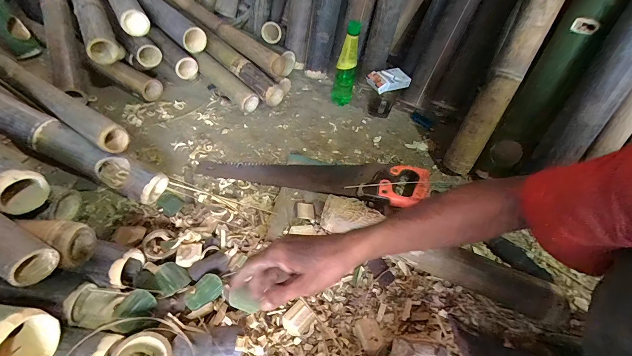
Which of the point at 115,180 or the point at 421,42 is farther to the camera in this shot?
the point at 421,42

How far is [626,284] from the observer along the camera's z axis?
223mm

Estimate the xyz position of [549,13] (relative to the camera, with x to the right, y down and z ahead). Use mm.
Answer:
(421, -297, 525)

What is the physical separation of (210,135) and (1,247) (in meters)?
0.436

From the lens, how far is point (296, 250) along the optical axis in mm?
350

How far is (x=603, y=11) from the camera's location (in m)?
0.470

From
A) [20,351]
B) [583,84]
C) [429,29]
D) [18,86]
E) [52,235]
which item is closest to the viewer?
[20,351]

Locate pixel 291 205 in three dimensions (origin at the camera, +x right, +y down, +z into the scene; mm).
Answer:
(-50, 56, 589)

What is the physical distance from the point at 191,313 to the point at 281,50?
0.688 m

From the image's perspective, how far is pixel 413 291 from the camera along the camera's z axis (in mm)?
507

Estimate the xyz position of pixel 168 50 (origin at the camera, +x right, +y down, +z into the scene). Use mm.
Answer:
(-398, -343, 784)

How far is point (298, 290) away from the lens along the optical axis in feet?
1.105

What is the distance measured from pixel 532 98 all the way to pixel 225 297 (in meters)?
0.665

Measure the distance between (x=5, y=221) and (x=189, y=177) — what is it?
0.296 m

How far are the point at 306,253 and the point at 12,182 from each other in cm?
42.7

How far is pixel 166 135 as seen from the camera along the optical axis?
70.5 cm

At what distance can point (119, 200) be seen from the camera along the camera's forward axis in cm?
58.5

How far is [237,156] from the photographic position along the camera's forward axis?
68.2 cm

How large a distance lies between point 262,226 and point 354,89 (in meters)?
0.524

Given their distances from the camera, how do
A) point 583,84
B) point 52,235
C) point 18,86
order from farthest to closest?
point 18,86
point 583,84
point 52,235

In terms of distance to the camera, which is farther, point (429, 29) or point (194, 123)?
point (429, 29)

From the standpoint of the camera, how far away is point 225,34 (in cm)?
79.1

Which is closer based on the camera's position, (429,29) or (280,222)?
(280,222)
